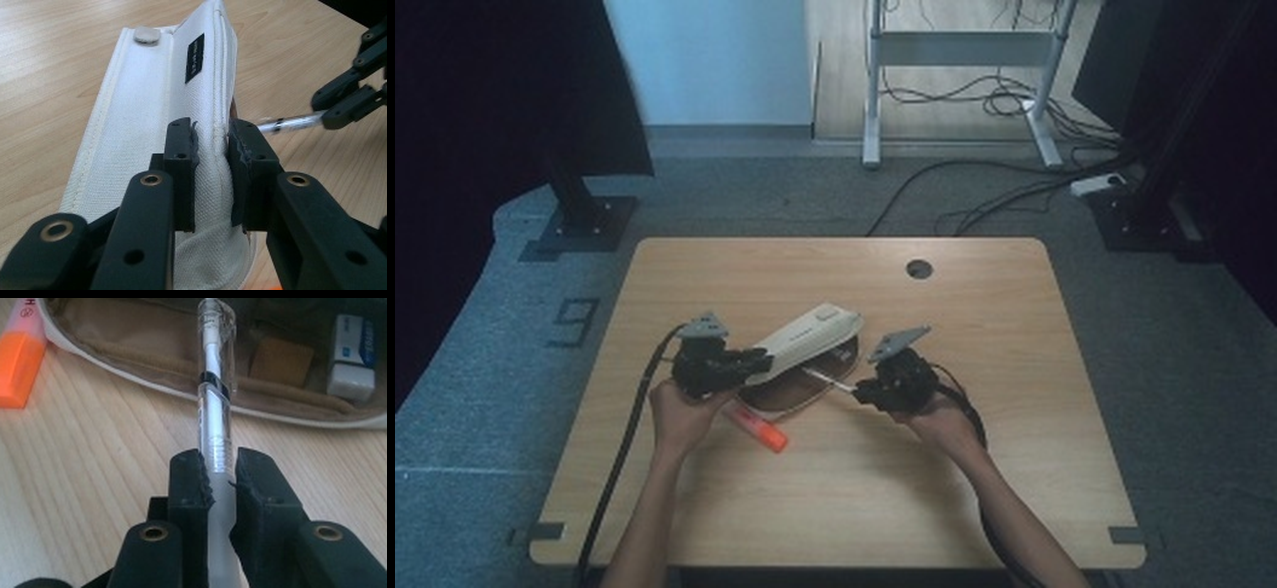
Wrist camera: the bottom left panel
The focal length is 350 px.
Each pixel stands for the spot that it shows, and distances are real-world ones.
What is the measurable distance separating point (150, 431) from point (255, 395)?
55mm

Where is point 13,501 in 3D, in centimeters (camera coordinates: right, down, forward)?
(-8.4, 2.7, 15.8)

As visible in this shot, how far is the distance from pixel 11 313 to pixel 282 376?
0.16 m

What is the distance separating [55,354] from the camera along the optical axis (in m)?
0.20

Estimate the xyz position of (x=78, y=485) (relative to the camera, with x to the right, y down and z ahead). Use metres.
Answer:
(-0.054, 0.020, 0.159)

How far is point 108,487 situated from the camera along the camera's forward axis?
0.519ft

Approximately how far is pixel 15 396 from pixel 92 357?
0.04 m

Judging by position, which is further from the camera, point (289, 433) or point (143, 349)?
point (143, 349)

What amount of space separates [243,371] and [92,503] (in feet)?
0.32

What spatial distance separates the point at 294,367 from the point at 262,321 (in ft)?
0.13

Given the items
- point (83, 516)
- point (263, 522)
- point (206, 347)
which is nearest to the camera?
point (263, 522)

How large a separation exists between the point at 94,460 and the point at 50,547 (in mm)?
44

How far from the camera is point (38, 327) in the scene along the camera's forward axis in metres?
0.20

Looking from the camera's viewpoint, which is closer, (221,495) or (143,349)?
(221,495)

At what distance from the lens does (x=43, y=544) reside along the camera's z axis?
5.80 inches

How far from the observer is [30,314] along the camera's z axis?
0.665ft

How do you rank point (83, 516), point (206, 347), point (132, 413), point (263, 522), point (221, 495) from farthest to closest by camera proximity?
point (132, 413), point (83, 516), point (206, 347), point (221, 495), point (263, 522)

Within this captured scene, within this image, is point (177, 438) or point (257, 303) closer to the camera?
point (177, 438)

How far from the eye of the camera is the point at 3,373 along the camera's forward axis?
0.593 feet

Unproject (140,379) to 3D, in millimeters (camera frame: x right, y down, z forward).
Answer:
(-26, -31, 172)

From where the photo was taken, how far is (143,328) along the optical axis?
0.648ft

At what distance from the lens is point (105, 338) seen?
19.5 centimetres

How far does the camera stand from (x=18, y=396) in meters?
0.18
